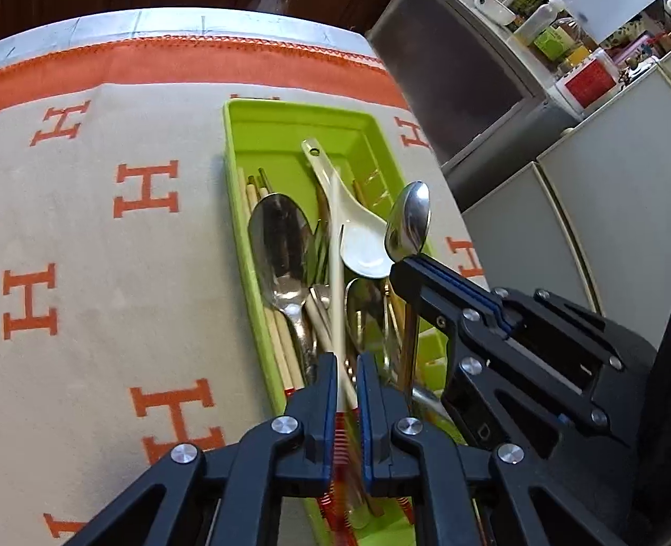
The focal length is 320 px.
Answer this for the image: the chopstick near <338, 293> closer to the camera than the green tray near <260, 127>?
yes
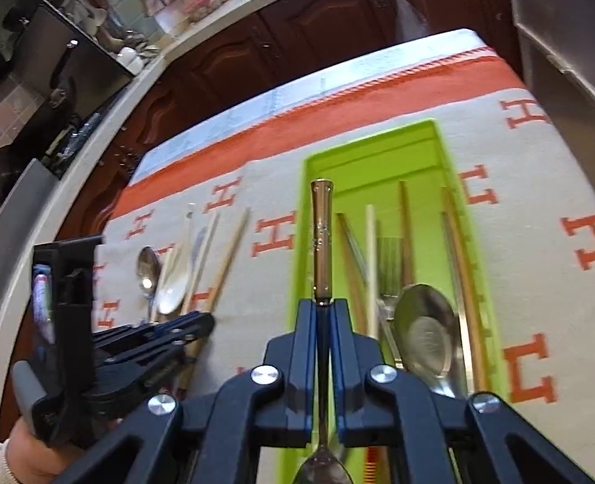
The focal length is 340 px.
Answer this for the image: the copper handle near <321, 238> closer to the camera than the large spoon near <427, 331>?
yes
